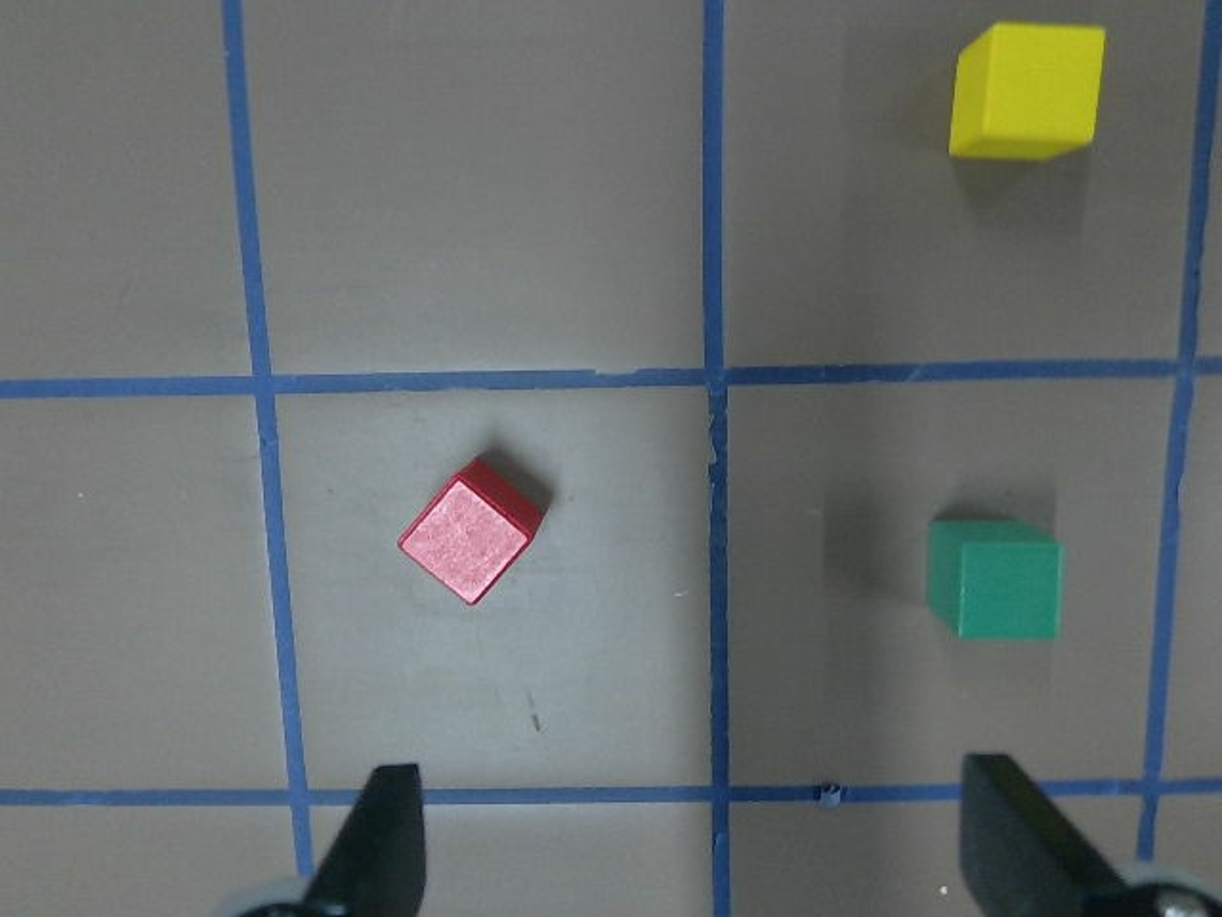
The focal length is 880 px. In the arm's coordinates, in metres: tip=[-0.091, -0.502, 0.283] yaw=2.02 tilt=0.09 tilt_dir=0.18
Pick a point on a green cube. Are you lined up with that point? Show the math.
Green cube: pixel (995, 572)
Spot straight below the gripper: (655, 463)
Error right in the image ≈ 0.158 m
Error up in the image ≈ -0.043 m
Image right, in the arm's axes = (cos(yaw), sin(yaw)) = (cos(2.02), sin(2.02)) = (-0.434, 0.901)
Image up, in the arm's axes = (-sin(yaw), cos(yaw)) = (-0.901, -0.434)
Move = error right × image right + error up × image up = 0.158 × (-0.434, 0.901) + (-0.043) × (-0.901, -0.434) = (-0.030, 0.161) m
Goal = tip + move = (-0.091, -0.502) + (-0.030, 0.161) = (-0.121, -0.341) m
Length of the move = √((-0.030)² + 0.161²) = 0.164 m
Lined up (within 0.02 m)? 0.164 ≥ 0.02, so no
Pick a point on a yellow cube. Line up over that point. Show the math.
Yellow cube: pixel (1028, 77)
Spot straight below the gripper: (655, 463)
Error right in the image ≈ 0.156 m
Error up in the image ≈ 0.174 m
Image right, in the arm's axes = (cos(yaw), sin(yaw)) = (cos(2.02), sin(2.02)) = (-0.434, 0.901)
Image up, in the arm's axes = (-sin(yaw), cos(yaw)) = (-0.901, -0.434)
Move = error right × image right + error up × image up = 0.156 × (-0.434, 0.901) + 0.174 × (-0.901, -0.434) = (-0.224, 0.065) m
Goal = tip + move = (-0.091, -0.502) + (-0.224, 0.065) = (-0.315, -0.437) m
Length of the move = √((-0.224)² + 0.065²) = 0.233 m
Lined up already (within 0.02 m)? 0.233 ≥ 0.02, so no
